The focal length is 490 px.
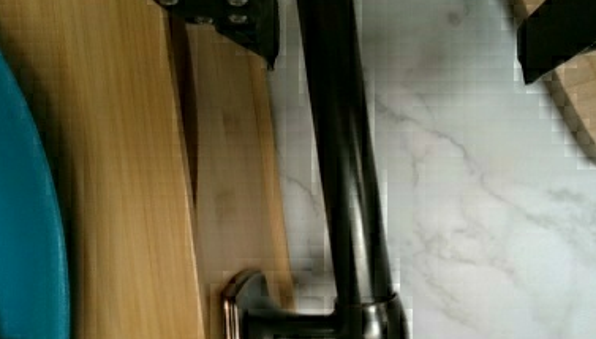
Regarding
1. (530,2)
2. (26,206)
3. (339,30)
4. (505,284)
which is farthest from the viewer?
(505,284)

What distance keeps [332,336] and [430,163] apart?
0.391 ft

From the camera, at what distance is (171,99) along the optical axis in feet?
0.492

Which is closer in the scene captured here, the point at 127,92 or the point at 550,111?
the point at 127,92

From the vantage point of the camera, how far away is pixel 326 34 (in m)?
0.181

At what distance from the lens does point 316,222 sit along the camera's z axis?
0.904ft

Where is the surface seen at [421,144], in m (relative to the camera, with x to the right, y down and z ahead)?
(0.067, -0.013, 0.264)

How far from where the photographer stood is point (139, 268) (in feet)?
0.498

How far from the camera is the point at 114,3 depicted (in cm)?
15.3

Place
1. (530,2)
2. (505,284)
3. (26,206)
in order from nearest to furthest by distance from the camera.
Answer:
1. (26,206)
2. (530,2)
3. (505,284)

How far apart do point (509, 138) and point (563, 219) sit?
0.049 meters

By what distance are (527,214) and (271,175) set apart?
0.443 feet

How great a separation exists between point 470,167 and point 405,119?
4.2cm

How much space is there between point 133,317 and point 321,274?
139 mm

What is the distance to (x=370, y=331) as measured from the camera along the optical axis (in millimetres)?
178

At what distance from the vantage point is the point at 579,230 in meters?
0.249

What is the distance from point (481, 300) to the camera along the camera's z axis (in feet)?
0.850

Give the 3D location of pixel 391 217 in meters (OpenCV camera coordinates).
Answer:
(0.051, 0.026, 0.268)

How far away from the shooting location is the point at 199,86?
0.600ft

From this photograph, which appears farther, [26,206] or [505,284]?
[505,284]

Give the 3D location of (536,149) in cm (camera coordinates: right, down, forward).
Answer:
(12.3, -1.0, 25.2)

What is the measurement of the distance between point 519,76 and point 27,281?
237 millimetres
